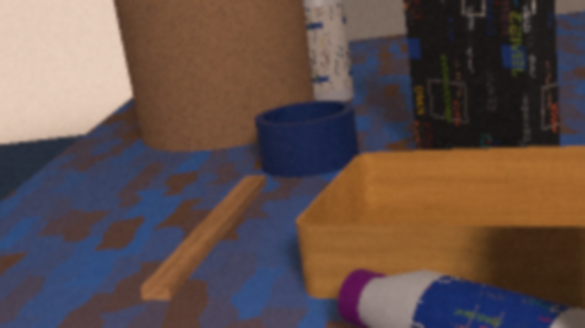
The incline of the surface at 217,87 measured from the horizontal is 89 deg.
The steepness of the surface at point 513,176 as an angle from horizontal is 90 deg.
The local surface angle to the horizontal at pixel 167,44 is 89 deg.
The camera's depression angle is 16 deg.
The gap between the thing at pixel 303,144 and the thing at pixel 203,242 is 19 millimeters.
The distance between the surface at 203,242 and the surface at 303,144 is 174 millimeters.
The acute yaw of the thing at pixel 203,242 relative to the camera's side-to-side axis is 76 deg.
